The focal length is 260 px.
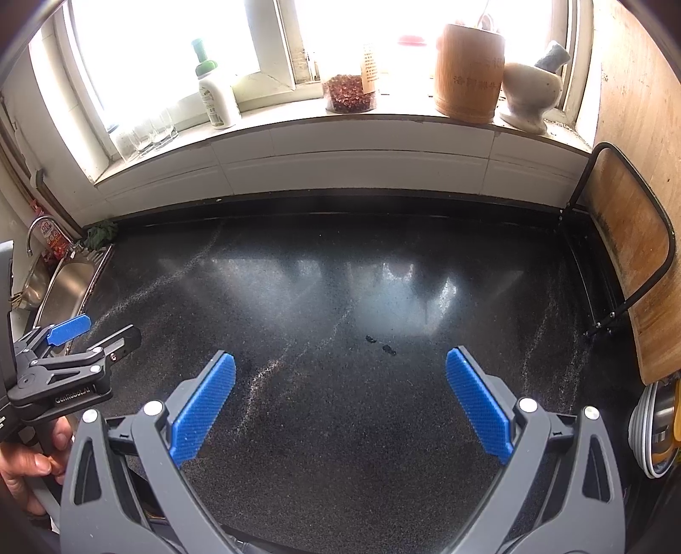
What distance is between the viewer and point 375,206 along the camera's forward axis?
42.8 cm

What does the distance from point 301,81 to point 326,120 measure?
0.122 metres

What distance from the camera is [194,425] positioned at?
0.214 ft

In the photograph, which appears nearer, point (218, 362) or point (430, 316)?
point (218, 362)

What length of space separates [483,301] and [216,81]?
522 mm

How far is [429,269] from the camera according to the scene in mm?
368

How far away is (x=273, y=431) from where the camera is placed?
27.0cm

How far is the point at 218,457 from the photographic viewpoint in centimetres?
25.1

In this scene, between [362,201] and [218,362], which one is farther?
[362,201]

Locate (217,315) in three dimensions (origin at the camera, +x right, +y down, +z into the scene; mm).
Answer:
(-193, 56, 368)

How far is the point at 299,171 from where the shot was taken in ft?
1.320

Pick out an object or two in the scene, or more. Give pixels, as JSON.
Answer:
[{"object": "black wire rack", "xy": [629, 264]}, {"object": "green leafy scrap", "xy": [99, 233]}]

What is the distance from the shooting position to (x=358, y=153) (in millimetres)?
362

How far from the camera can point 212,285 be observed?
0.400 meters

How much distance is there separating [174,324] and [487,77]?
588mm

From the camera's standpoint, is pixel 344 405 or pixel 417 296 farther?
pixel 417 296

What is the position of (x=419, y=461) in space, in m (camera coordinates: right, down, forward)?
(0.086, 0.206, 0.233)

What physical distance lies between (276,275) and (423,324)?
9.00 inches
